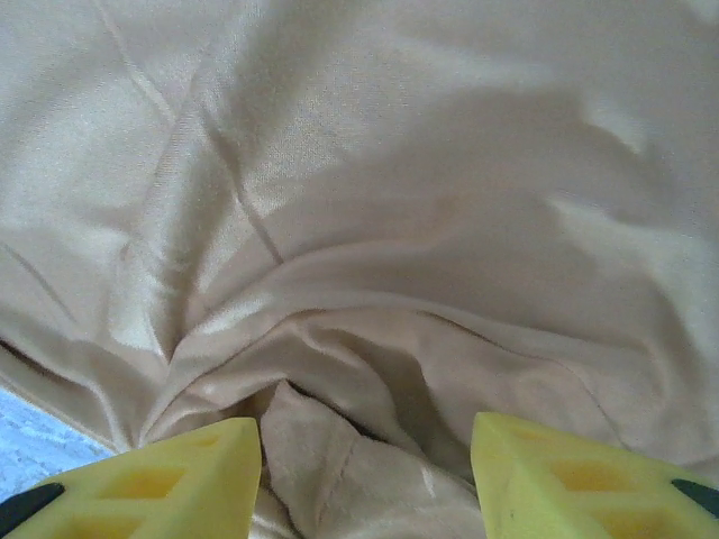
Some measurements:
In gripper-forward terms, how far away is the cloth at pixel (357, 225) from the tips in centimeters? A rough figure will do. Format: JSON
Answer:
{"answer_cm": 4}
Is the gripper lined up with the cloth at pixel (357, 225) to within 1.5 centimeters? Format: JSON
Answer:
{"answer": false}
